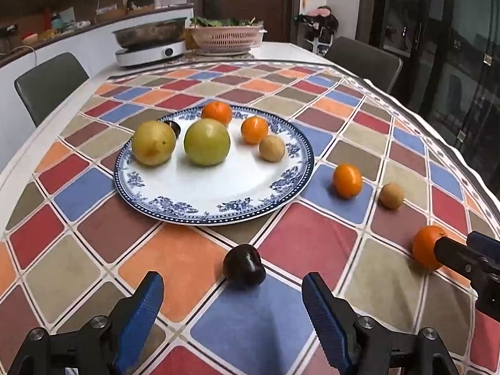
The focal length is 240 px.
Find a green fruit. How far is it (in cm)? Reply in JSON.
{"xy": [206, 139], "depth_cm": 21.9}
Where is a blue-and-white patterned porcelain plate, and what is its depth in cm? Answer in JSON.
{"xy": [245, 187], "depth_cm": 22.0}
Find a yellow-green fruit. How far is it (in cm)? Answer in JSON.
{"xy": [153, 146], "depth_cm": 21.8}
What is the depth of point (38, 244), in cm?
17.8
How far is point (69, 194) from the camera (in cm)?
22.4
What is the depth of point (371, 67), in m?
0.563
